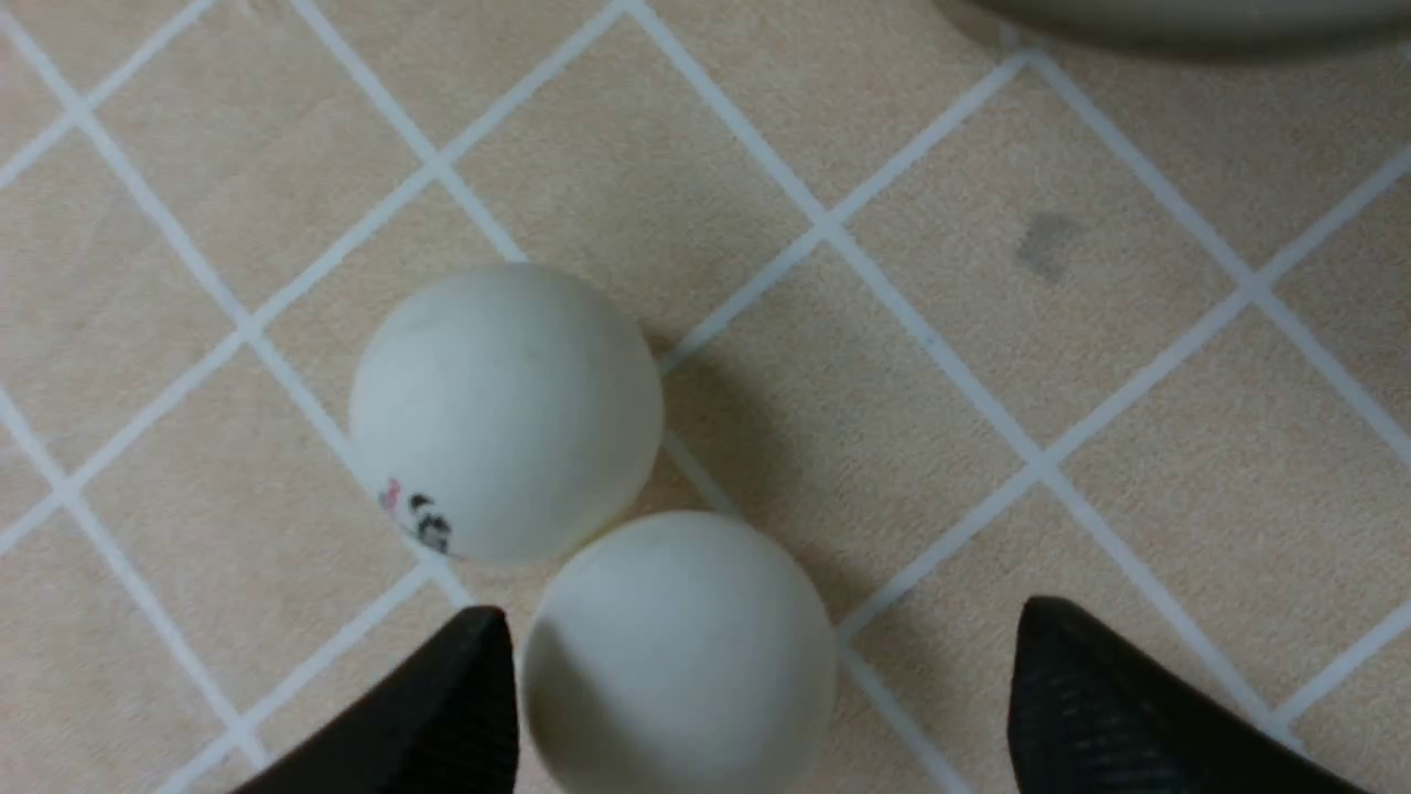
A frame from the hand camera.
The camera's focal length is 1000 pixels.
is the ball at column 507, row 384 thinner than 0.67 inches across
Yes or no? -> no
